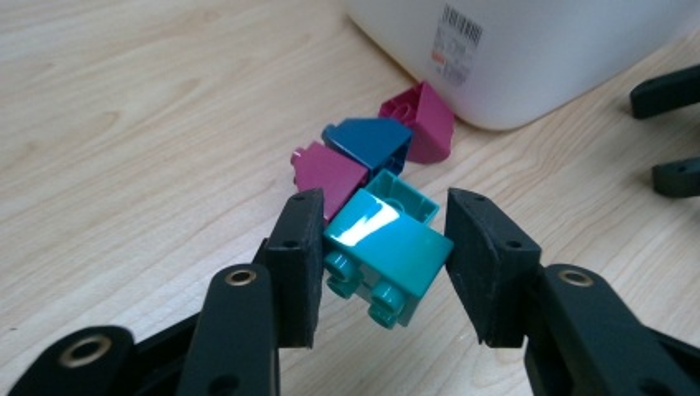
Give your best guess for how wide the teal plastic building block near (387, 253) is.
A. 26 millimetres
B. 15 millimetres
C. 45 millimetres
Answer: A. 26 millimetres
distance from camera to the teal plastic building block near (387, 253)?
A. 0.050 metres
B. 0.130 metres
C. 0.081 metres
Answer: C. 0.081 metres
